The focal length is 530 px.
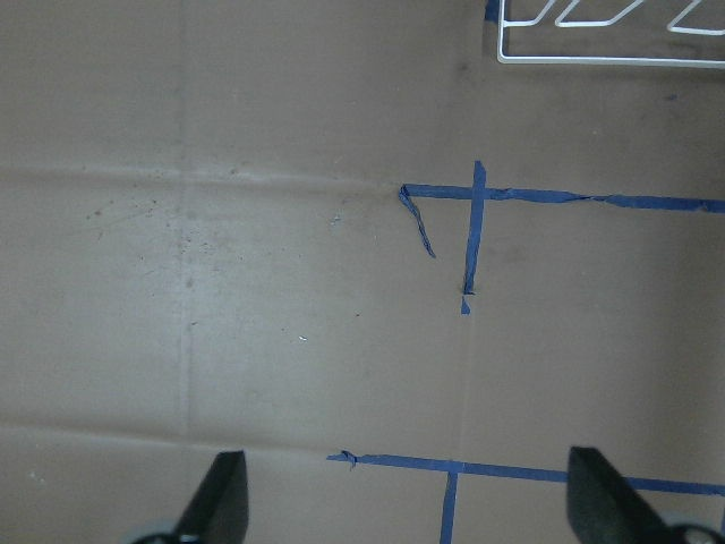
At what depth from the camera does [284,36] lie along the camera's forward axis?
0.434 metres

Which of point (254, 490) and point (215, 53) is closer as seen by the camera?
point (215, 53)

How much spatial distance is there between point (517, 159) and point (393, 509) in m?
0.329

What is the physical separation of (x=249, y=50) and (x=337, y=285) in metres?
0.209

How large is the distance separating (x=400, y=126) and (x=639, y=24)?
0.657 feet

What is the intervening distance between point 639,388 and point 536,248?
14.9 centimetres

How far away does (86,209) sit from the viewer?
1.535 feet

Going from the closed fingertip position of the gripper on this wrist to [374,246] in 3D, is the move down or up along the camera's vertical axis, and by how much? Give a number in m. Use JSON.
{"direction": "up", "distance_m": 0.080}

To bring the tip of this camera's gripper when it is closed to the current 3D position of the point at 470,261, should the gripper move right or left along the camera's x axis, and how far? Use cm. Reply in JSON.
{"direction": "right", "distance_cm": 7.8}

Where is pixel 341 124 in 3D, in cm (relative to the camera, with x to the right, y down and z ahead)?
(-1.9, -12.3, 43.9)

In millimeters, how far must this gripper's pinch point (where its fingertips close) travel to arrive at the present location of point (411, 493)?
351

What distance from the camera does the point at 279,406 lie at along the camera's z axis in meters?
0.478

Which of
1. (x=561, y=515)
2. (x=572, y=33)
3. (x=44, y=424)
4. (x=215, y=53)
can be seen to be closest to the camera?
(x=572, y=33)

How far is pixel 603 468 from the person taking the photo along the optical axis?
130 millimetres

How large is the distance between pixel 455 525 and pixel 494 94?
1.241 feet

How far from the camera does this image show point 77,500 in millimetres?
510

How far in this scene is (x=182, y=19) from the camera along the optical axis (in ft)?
1.438

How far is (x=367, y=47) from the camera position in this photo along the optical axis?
42.9cm

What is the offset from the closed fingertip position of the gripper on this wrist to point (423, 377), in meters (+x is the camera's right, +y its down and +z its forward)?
(0.039, 0.035, 0.303)

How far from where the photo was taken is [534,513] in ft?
1.546

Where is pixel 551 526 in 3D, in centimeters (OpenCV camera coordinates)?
(16.7, 22.8, 47.1)

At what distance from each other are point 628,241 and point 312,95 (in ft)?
0.943

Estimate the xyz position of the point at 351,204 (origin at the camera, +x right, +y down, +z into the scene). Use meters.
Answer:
(-0.011, -0.057, 0.448)

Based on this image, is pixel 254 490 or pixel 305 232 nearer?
pixel 305 232

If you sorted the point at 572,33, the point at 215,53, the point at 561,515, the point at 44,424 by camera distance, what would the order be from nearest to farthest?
the point at 572,33 → the point at 215,53 → the point at 561,515 → the point at 44,424

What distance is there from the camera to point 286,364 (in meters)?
0.472

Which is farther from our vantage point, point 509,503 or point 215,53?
point 509,503
